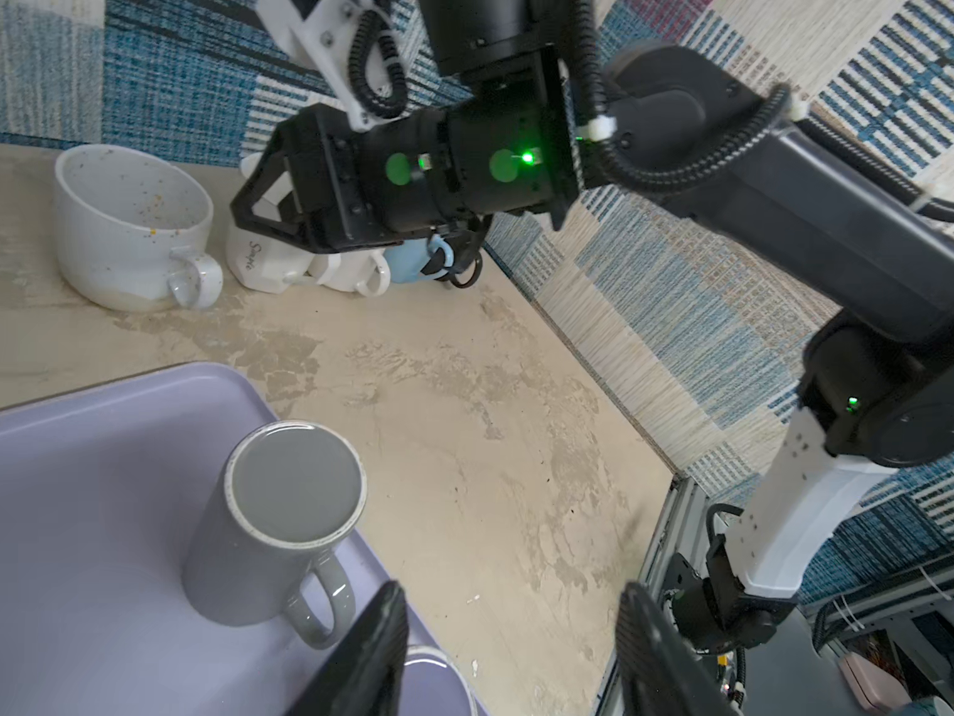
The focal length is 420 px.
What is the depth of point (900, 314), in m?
0.246
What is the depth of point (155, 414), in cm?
31.9
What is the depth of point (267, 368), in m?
0.402
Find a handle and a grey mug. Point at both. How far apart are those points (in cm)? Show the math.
Handle: at (195, 281), depth ≈ 33.7 cm
Grey mug: at (287, 500), depth ≈ 23.1 cm
Offset in the image plane ≈ 18.5 cm
Depth offset = 33.7 - 23.1 = 10.6 cm
Distance = √(offset in the image plane² + depth offset²) = √(18.5² + 10.6²) = 21.3 cm
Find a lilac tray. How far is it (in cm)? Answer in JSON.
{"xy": [82, 661], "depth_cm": 22.7}
